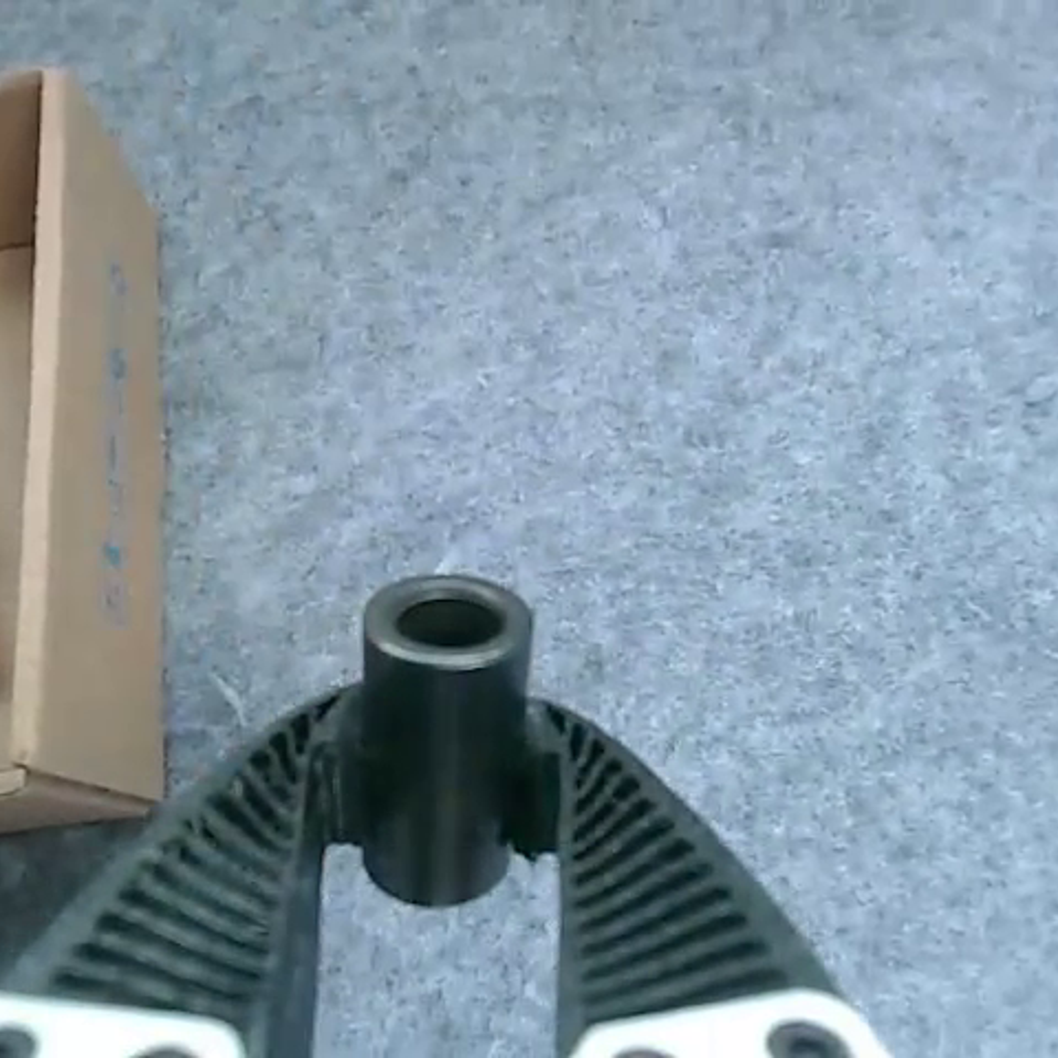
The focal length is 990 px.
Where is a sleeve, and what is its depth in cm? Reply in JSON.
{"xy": [444, 704], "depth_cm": 10.6}
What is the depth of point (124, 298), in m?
0.227
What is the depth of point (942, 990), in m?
0.185
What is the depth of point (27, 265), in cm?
26.0
